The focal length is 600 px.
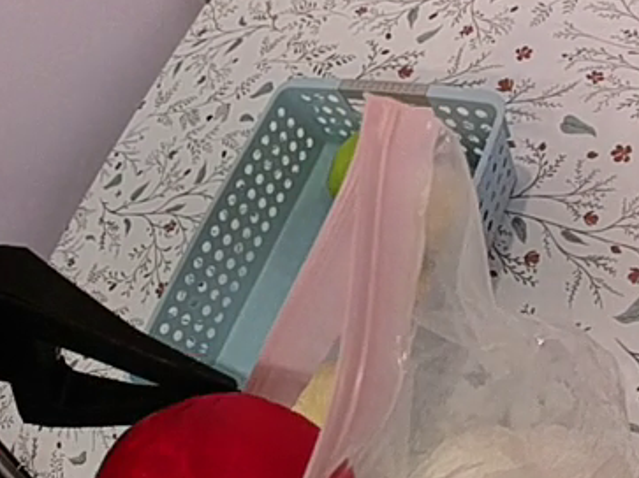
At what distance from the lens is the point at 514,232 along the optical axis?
432mm

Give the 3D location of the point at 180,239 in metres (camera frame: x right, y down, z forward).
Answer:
(-0.143, 0.001, 0.609)

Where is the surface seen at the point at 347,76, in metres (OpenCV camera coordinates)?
(0.030, -0.167, 0.601)

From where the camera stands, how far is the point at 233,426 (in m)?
0.128

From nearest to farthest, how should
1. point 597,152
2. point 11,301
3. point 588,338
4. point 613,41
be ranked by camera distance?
point 11,301 < point 588,338 < point 597,152 < point 613,41

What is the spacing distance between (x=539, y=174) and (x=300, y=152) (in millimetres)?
212

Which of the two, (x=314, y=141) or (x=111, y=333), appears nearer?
(x=111, y=333)

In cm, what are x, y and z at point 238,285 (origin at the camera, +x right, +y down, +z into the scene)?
(-6.8, 3.9, 50.3)

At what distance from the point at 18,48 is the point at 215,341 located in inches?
19.05

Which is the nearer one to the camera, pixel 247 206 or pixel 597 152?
pixel 597 152

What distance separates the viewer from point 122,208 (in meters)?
0.688

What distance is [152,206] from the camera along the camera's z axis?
0.659 metres

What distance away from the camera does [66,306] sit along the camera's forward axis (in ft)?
0.501

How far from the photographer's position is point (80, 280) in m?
0.665

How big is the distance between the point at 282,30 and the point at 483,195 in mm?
414

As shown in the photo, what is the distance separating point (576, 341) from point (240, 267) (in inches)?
10.84

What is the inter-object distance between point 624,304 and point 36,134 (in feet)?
2.300

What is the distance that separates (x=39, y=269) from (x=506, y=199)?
1.162 feet

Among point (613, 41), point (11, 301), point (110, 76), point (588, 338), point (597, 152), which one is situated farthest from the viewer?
point (110, 76)

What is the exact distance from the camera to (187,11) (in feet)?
2.893

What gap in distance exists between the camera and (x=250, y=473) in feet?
0.392

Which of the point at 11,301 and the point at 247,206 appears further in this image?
the point at 247,206

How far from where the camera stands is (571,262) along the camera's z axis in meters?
0.399
